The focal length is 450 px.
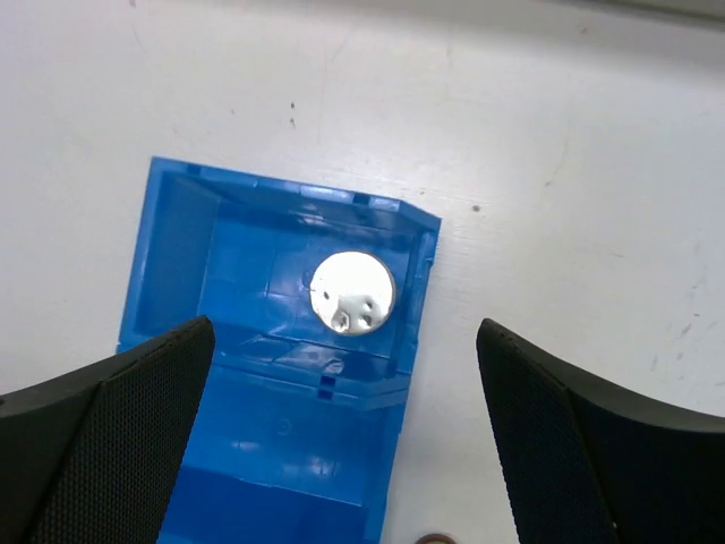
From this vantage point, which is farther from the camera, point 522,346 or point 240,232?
point 240,232

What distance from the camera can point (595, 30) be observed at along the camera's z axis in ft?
1.433

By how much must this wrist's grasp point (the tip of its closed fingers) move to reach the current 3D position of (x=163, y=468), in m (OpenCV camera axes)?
(-0.045, 0.033, -0.036)

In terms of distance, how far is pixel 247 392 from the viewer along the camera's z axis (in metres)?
0.455

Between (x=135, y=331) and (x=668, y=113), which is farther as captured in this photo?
(x=668, y=113)

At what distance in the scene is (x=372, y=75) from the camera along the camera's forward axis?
45.2cm

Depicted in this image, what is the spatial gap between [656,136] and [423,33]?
9.96 inches

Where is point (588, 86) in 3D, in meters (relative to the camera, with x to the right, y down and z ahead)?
(0.224, -0.191, 0.436)

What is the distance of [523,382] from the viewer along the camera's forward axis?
107 millimetres

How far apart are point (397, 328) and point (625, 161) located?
27.9 centimetres

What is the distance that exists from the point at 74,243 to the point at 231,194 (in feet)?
0.675

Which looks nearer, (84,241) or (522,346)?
(522,346)

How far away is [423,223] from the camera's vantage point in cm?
36.8

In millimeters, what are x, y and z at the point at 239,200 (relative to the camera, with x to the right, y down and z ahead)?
(-118, -75, 423)

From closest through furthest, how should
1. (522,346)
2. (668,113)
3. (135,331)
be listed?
(522,346) → (135,331) → (668,113)

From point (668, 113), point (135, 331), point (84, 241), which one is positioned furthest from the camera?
point (84, 241)

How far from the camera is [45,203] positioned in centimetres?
47.3

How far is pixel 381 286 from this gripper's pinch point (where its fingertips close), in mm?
148

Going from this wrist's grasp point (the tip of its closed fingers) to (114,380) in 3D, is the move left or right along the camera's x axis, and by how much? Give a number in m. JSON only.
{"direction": "left", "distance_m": 0.045}

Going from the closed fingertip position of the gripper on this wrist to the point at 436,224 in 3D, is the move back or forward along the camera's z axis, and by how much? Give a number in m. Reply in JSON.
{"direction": "forward", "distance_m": 0.236}

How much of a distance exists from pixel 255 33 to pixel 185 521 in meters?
0.472

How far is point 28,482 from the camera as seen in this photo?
0.068 metres

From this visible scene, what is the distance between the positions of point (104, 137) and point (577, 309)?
52.1cm

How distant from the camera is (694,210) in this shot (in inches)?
16.82

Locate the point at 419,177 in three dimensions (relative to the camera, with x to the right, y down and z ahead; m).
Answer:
(0.057, -0.102, 0.447)

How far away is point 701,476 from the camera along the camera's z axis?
0.174 feet

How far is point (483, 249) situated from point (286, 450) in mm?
284
